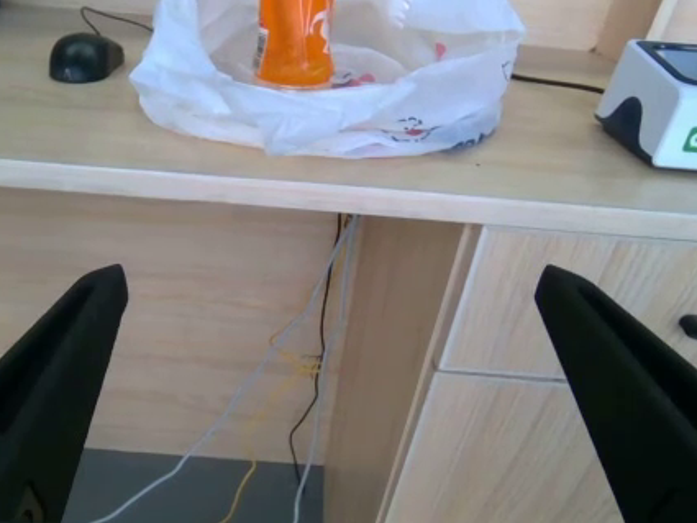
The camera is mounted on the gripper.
If a robot asked for the item further right, in the camera's view, chose wrongly, which did it take, the orange bottle at pixel (294, 58) or the mouse?
(1) the mouse
(2) the orange bottle
1
Trimming a strip off just one side edge, which side, left or right, would you crop to cut out the mouse but keep the orange bottle at pixel (294, 58)?
(1) left
(2) right
1
